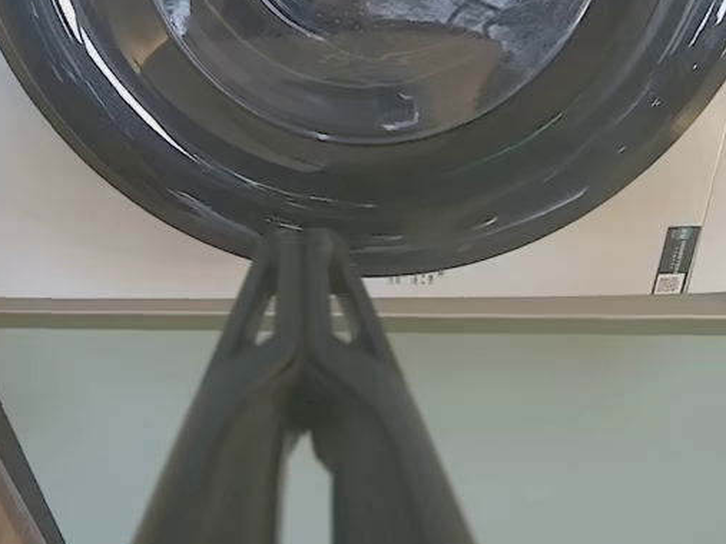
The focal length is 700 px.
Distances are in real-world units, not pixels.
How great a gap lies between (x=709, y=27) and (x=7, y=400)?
702 millimetres

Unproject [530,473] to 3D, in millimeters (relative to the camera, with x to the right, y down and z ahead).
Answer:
(162, 194, 730)

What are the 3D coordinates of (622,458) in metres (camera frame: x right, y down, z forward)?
(0.246, 0.176, 0.714)

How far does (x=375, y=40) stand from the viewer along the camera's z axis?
465mm

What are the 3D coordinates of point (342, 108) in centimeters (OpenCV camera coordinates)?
(-1.5, -11.8, 49.4)

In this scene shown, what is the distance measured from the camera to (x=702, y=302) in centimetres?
61.0

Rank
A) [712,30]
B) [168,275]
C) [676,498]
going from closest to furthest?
[712,30] < [168,275] < [676,498]

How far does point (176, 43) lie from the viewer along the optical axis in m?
0.467

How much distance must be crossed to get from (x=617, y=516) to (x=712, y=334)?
0.255 m

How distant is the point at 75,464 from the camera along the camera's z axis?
77.6 centimetres

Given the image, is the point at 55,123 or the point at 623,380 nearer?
the point at 55,123

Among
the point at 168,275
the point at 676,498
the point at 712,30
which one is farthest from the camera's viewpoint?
the point at 676,498

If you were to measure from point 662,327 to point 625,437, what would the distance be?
0.451 feet

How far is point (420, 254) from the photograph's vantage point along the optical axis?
0.517 meters

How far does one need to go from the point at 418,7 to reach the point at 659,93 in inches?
6.42

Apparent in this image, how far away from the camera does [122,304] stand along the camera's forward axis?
643 mm

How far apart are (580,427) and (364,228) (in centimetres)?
31.8

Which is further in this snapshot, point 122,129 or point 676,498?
point 676,498

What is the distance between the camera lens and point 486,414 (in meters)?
0.676

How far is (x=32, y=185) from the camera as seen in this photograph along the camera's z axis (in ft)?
1.758

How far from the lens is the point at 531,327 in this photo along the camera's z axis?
605mm

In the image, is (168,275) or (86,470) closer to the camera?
(168,275)

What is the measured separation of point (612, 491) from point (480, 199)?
1.303ft
